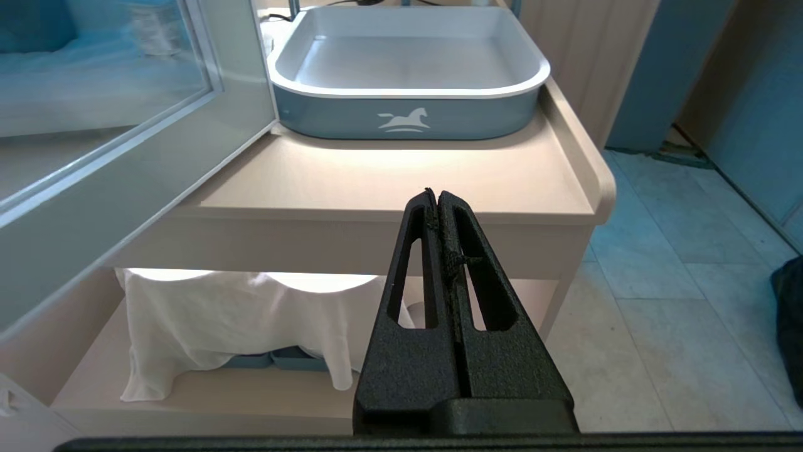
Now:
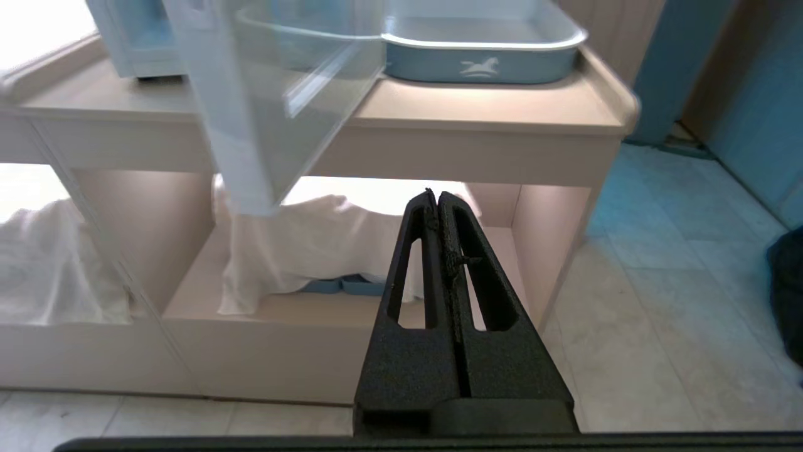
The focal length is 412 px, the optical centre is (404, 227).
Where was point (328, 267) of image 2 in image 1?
[250, 344]
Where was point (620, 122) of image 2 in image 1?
[592, 208]
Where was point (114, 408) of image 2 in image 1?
out of view
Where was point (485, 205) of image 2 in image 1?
hidden
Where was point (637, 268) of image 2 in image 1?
[629, 299]
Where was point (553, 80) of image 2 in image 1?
[509, 132]
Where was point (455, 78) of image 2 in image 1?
[374, 134]
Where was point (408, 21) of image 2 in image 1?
[340, 40]
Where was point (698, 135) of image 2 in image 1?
[696, 141]
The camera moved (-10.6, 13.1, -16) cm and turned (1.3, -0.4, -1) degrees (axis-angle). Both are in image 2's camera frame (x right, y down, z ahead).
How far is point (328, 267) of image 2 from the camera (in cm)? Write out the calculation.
Match in image 1: (250, 344)
Lens distortion: small
Corrected for the turn = (250, 344) rotated by (-1.3, 0.4, 1) degrees = (250, 351)
Shift in y = 351 - 267 = 84 px
Pixels from centre = 351 - 227 = 124 px
Depth = (focal length × move down - pixels from centre × move ahead) / shift = (412 × 13.1 - 124 × (-16)) / 84 = (5397.2 - (-1984)) / 84 = 7381.2 / 84 = 87.9 cm
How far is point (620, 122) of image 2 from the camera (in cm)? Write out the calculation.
Match in image 1: (592, 208)
Lens distortion: small
Corrected for the turn = (592, 208) rotated by (-1.3, 0.4, 1) degrees = (596, 221)
Shift in y = 221 - 122 = 99 px
Pixels from centre = 221 - 227 = -6 px
Depth = (focal length × move down - pixels from centre × move ahead) / shift = (412 × 13.1 - (-6) × (-16)) / 99 = (5397.2 - 96) / 99 = 5301.2 / 99 = 53.5 cm
